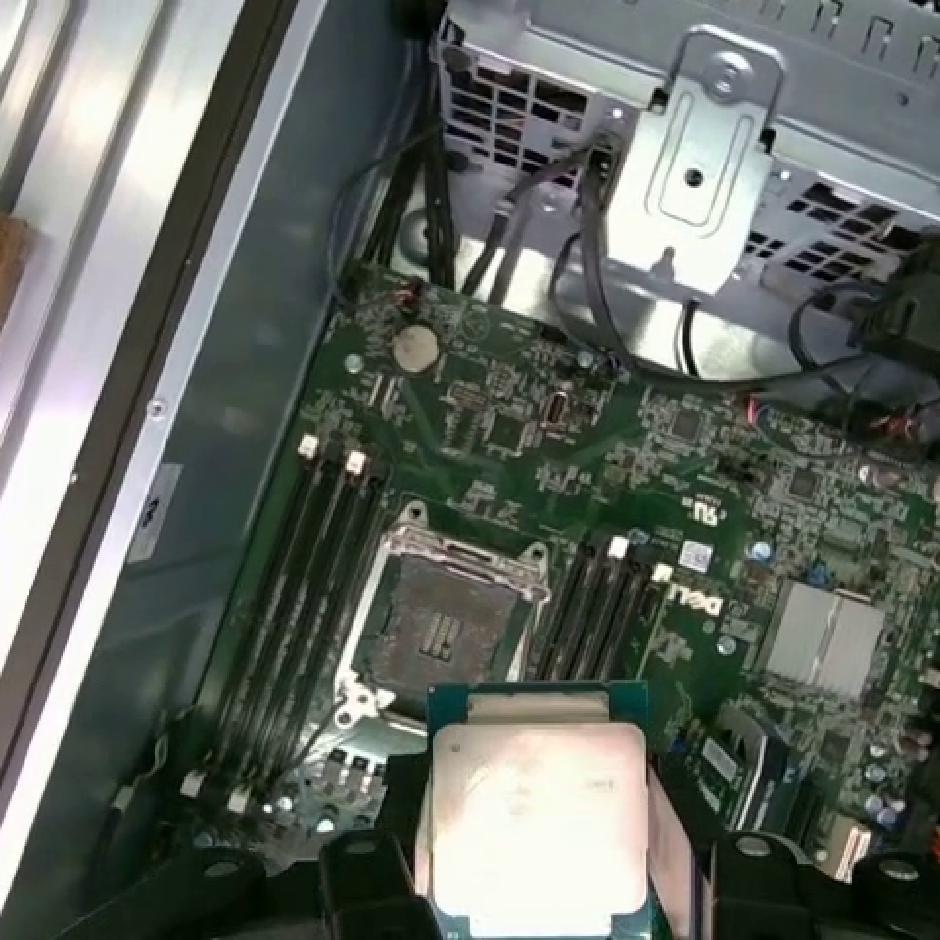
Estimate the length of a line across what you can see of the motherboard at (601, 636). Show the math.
True size: about 30.8 cm
Edge pixels: (256, 526), (925, 740)
Size in the image = sqrt((925 - 256)^2 + (740 - 526)^2) = 702 px
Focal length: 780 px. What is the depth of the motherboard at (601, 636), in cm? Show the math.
Distance from the camera = focal length * true size / size in the image = 780 * 30.8 / 702 = 34.2 cm
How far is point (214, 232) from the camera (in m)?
0.187
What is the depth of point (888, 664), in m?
0.346
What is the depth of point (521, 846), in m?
0.152
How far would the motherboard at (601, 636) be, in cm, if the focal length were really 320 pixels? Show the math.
Distance from the camera = focal length * true size / size in the image = 320 * 30.8 / 702 = 14.0 cm
